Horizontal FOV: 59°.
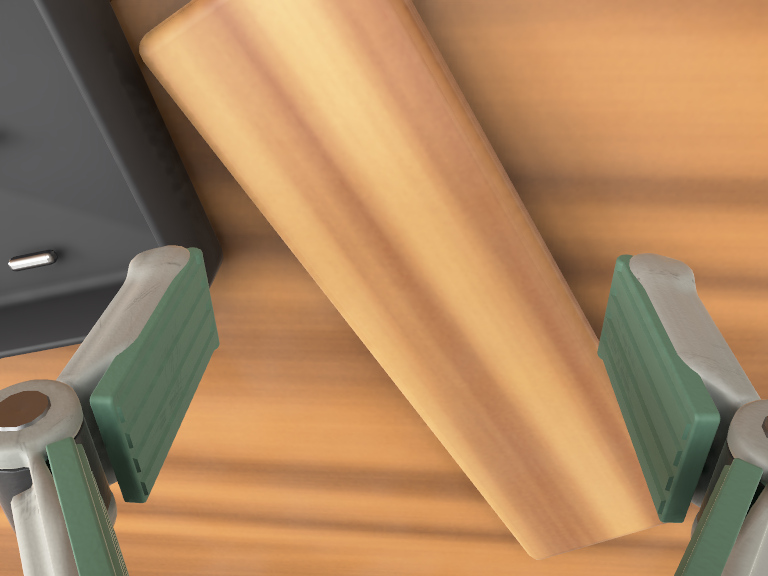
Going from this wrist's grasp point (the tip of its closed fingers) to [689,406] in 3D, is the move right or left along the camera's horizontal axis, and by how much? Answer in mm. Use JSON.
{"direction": "right", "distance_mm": 40}

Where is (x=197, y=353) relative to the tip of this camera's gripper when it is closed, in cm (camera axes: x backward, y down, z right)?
(0.2, 0.7, -4.1)

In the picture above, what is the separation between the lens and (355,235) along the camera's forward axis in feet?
0.698

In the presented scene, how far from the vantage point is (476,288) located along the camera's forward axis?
0.726 ft

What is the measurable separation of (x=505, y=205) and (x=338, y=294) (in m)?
0.062

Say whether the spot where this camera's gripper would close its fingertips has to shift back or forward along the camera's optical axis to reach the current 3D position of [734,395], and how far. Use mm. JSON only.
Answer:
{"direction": "back", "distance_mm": 37}

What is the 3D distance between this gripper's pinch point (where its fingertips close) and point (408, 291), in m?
0.087

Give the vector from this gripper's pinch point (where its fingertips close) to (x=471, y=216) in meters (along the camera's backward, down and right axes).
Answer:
(-0.070, -0.027, 0.022)

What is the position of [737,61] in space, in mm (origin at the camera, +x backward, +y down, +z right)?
(-198, -65, 102)

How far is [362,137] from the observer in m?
0.194

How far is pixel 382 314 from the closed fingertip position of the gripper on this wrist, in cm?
9.3

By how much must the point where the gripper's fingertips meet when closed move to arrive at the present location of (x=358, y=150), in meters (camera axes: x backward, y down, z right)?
(-0.060, -0.045, -0.012)

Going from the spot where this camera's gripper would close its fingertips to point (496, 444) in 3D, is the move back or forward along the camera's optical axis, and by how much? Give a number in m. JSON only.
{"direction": "forward", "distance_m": 0.125}

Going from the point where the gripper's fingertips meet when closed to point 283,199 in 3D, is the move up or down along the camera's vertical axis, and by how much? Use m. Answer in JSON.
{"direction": "up", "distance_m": 0.033}

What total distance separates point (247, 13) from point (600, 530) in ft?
0.785

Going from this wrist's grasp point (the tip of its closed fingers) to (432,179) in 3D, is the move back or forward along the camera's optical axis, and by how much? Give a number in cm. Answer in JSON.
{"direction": "forward", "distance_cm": 6.4}

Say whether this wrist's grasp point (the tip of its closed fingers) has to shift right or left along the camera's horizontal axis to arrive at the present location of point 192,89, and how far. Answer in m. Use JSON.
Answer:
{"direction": "left", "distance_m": 0.057}

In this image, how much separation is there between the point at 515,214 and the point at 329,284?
0.063 metres

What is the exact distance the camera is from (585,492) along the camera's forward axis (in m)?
0.273

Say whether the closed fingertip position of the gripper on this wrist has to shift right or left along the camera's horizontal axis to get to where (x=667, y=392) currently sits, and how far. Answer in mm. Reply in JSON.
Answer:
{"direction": "right", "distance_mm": 39}
